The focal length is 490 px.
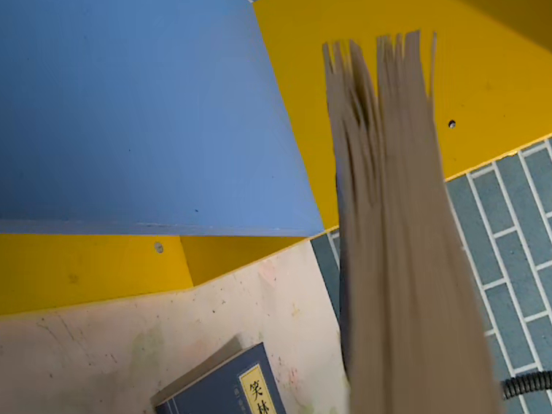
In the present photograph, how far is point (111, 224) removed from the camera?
0.219m

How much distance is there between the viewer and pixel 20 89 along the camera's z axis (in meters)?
0.205

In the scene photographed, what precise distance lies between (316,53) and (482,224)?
41.4 cm

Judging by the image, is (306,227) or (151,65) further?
(306,227)

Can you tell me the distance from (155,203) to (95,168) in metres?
0.032

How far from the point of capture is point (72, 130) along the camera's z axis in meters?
0.218

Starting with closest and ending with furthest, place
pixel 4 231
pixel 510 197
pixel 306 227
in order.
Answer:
pixel 4 231, pixel 306 227, pixel 510 197

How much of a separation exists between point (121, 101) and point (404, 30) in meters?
0.231

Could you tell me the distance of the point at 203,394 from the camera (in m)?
0.424

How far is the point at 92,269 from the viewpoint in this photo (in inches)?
15.05

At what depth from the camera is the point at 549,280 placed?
2.113 feet

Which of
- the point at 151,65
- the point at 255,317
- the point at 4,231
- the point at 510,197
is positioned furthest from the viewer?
the point at 510,197

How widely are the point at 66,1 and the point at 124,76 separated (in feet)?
0.116

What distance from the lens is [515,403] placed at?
664 millimetres

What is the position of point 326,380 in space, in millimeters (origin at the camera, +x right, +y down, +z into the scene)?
(70, 211, 636)

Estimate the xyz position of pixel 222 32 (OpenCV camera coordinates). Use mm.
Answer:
(-33, -116, 372)

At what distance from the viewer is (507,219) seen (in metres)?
0.672

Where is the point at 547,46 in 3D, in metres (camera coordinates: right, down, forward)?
(0.201, -0.111, 0.328)

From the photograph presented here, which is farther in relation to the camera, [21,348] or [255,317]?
[255,317]

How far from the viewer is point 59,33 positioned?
0.763ft

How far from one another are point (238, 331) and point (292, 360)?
0.333 ft

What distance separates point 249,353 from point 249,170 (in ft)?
0.704
